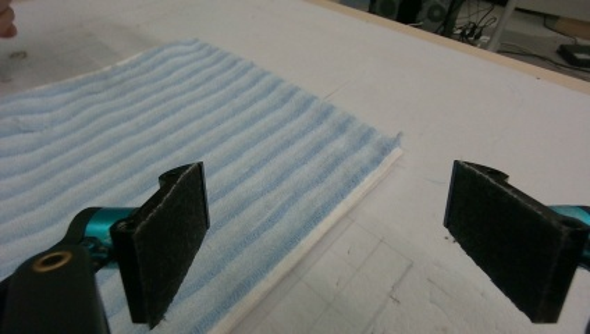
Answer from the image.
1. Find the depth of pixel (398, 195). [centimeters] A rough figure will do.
About 20 centimeters.
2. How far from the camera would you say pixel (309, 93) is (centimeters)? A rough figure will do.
27 centimeters.
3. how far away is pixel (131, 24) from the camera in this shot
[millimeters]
Looks like 379 millimeters.
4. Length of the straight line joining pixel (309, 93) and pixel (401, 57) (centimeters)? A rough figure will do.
That's roughly 12 centimeters.
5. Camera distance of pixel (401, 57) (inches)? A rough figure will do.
The depth is 13 inches.
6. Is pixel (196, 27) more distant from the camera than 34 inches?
no
